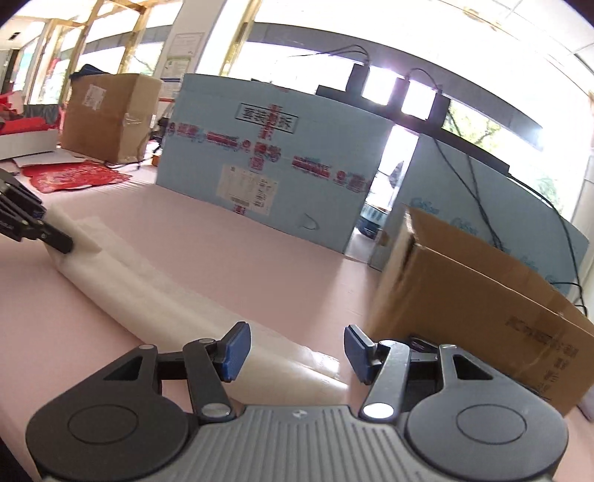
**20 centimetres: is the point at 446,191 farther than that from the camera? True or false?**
true

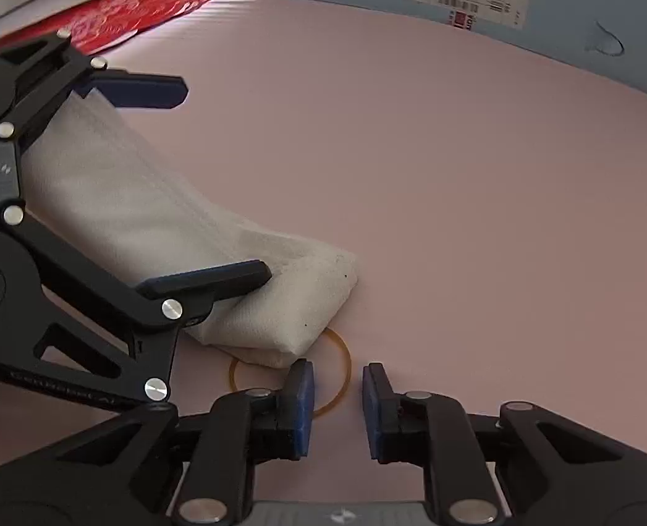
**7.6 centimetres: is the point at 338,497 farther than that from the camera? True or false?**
true

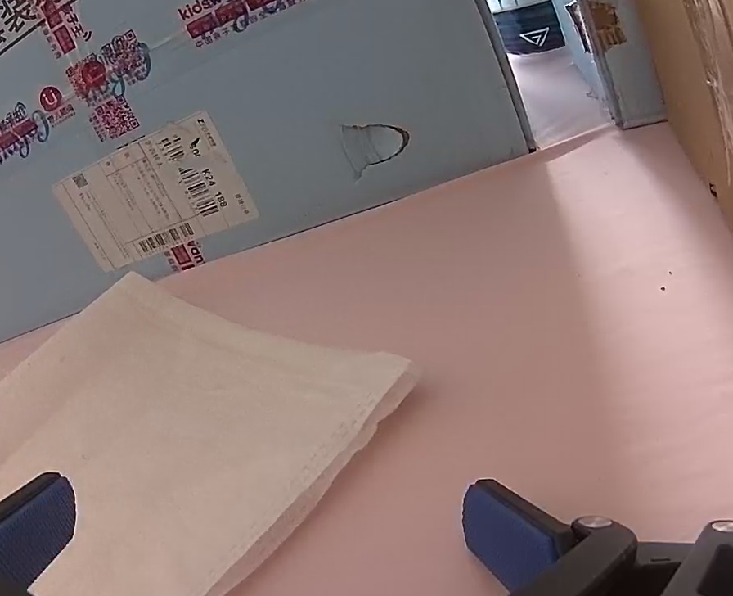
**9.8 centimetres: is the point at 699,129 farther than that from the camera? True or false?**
true

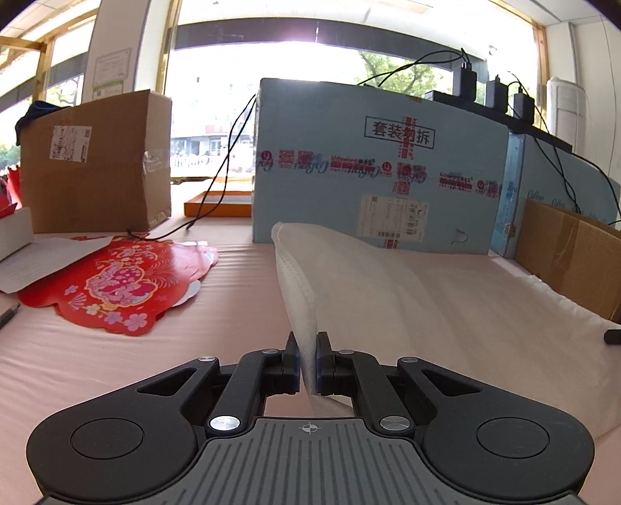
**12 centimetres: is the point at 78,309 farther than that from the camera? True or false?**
true

